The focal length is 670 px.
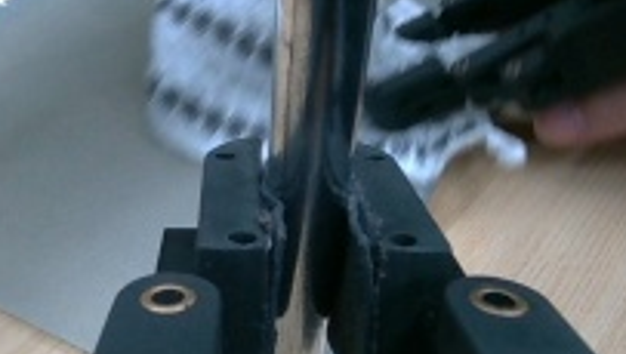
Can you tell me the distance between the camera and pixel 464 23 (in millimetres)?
286

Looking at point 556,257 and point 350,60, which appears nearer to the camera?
point 350,60

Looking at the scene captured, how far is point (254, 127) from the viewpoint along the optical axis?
292mm

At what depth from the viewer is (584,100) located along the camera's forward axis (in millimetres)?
261

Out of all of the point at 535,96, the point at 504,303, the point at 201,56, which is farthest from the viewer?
the point at 201,56

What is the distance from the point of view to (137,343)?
0.064 m

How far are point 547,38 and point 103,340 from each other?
0.690 feet

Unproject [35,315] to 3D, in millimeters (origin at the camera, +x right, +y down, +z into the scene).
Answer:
(-91, 46, 210)

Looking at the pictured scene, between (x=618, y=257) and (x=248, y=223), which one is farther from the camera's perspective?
(x=618, y=257)

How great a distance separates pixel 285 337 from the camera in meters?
0.097

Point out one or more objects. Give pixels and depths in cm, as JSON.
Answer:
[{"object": "cloth", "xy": [223, 66], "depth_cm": 30.7}]

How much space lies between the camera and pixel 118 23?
0.351 meters

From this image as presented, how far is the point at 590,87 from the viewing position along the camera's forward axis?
247 mm

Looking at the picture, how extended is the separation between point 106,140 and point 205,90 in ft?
0.169

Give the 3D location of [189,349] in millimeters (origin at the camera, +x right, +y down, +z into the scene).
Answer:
(-12, 17, 64)

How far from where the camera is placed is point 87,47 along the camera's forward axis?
331 mm

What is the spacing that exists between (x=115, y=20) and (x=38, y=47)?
47 millimetres
